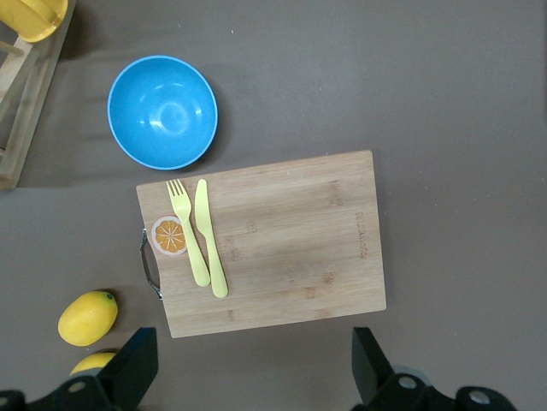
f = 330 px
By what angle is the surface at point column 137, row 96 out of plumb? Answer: about 46 deg
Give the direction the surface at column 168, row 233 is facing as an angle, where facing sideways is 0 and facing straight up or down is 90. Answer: about 87 deg
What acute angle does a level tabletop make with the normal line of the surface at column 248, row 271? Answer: about 89 deg
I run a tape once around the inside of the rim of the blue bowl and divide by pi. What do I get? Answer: about 13 cm
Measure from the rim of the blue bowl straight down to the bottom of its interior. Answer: about 4 cm
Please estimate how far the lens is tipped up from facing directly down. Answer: about 10 deg
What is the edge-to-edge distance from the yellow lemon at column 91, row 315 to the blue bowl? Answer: about 20 cm
